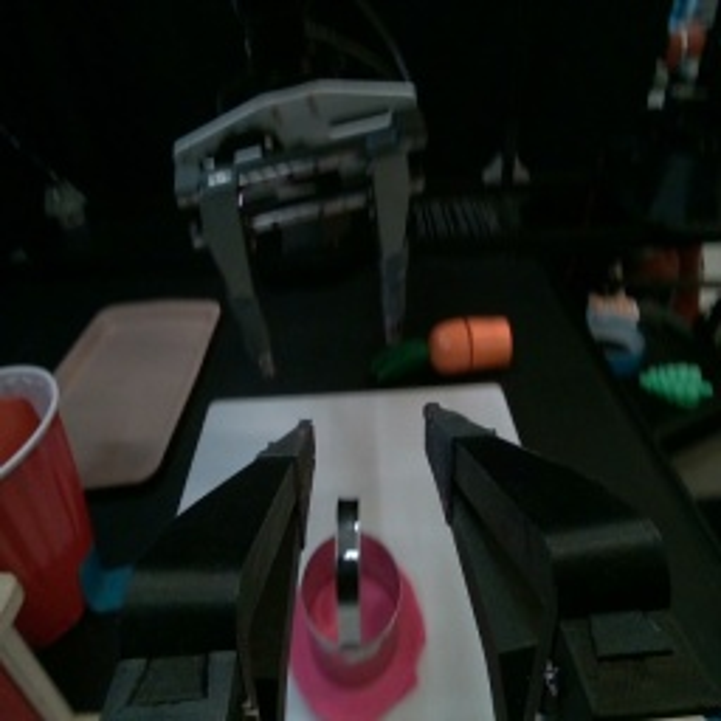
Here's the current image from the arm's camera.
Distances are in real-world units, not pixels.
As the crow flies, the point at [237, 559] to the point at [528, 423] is 33.1 cm.
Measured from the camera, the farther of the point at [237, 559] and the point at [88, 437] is the point at [88, 437].
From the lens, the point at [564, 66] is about 60.6 cm away.
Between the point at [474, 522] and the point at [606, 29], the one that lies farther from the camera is the point at [606, 29].
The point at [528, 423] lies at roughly 36.5 cm from the camera.
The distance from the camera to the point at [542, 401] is 38.2 cm.
